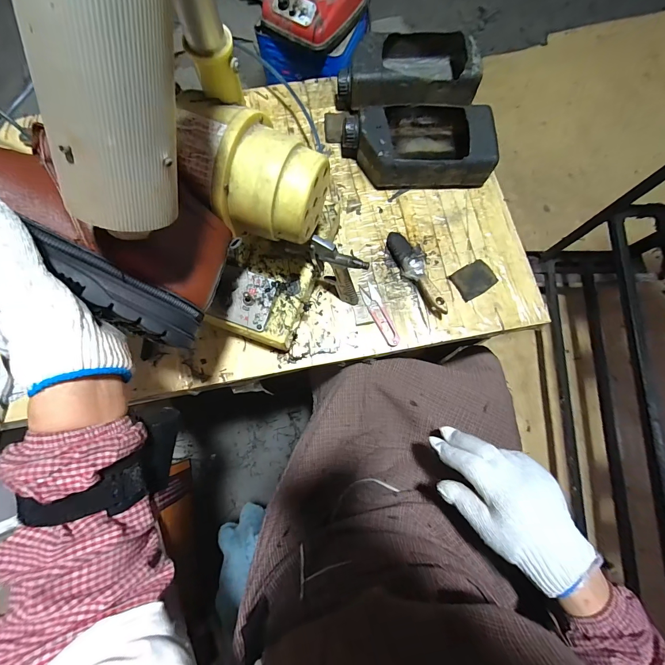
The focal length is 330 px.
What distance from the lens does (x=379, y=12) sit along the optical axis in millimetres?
1355

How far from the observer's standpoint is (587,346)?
98.6cm

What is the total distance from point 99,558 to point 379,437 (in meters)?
0.324

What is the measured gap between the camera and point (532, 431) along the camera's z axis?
94.7 centimetres

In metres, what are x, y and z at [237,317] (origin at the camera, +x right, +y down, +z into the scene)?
(-0.118, -0.019, 0.409)

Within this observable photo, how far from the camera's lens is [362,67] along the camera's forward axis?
507mm

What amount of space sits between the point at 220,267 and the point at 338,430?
0.867 ft

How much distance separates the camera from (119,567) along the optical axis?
0.231 m

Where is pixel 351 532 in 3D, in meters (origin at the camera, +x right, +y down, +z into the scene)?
(0.022, 0.228, 0.375)

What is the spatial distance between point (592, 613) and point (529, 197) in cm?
124.0

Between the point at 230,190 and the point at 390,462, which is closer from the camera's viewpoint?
the point at 230,190

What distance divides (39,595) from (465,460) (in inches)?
13.67

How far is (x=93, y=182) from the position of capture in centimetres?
18.2

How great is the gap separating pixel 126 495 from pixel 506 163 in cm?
148.2

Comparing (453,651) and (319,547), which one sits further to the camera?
(319,547)

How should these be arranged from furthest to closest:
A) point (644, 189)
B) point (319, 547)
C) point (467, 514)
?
point (644, 189) > point (319, 547) > point (467, 514)

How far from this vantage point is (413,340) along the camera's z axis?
1.538ft

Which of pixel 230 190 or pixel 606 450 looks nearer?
pixel 230 190

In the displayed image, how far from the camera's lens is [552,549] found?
29.5 cm

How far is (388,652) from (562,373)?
887 mm

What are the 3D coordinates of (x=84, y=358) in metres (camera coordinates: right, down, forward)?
(-0.161, 0.017, 0.214)

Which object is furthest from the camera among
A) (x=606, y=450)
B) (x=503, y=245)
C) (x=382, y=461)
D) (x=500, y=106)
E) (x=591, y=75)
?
(x=500, y=106)

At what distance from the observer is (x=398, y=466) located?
45.6 cm
